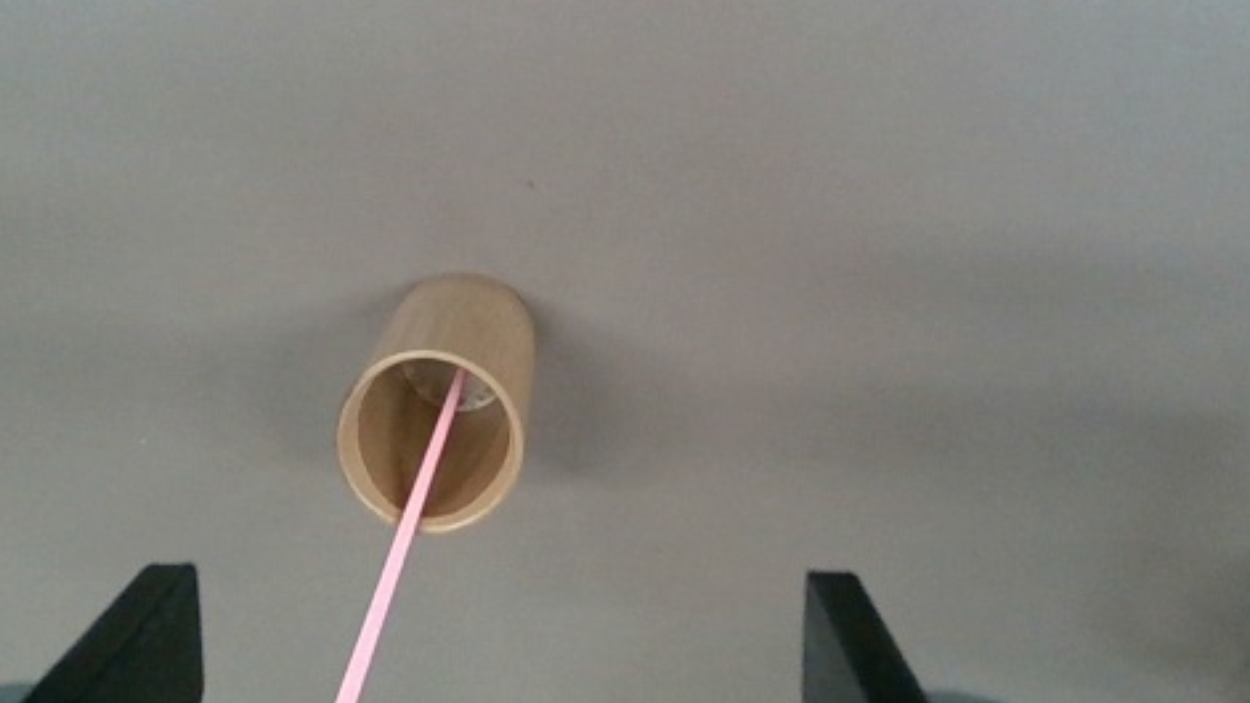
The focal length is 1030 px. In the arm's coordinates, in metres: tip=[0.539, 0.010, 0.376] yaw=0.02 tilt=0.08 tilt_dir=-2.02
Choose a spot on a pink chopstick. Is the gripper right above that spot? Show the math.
Pink chopstick: pixel (452, 401)
Going straight down, the gripper lands at: (577, 201)
Error right in the image ≈ -0.057 m
Error up in the image ≈ -0.080 m
Image right, in the arm's axes = (cos(yaw), sin(yaw)) = (cos(0.02), sin(0.02)) = (1.000, 0.020)
Image up, in the arm's axes = (-sin(yaw), cos(yaw)) = (-0.020, 1.000)
Move = error right × image right + error up × image up = -0.057 × (1.000, 0.020) + (-0.080) × (-0.020, 1.000) = (-0.055, -0.081) m
Target = tip + move = (0.539, 0.010) + (-0.055, -0.081) = (0.484, -0.071) m
Distance to move = √((-0.055)² + (-0.081)²) = 0.098 m
Lined up (within 0.02 m)? 0.098 ≥ 0.02, so no
